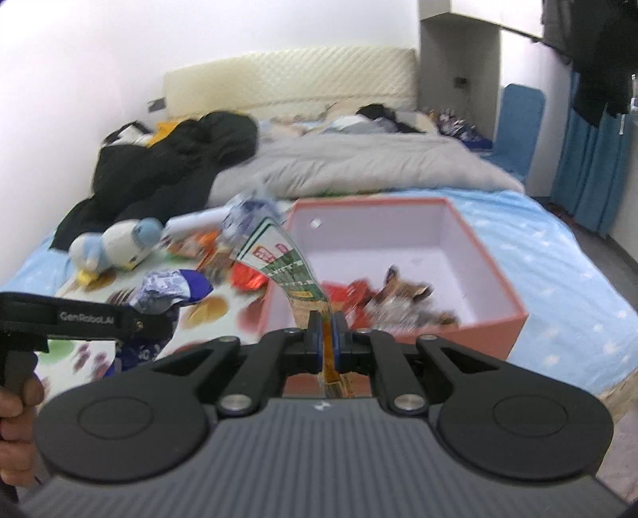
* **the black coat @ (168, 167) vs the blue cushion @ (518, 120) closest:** black coat
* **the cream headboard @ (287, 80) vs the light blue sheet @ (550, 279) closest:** light blue sheet
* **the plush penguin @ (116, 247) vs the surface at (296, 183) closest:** plush penguin @ (116, 247)
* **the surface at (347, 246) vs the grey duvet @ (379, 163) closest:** surface at (347, 246)
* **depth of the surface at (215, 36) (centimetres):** 160.3
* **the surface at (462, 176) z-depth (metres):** 0.812
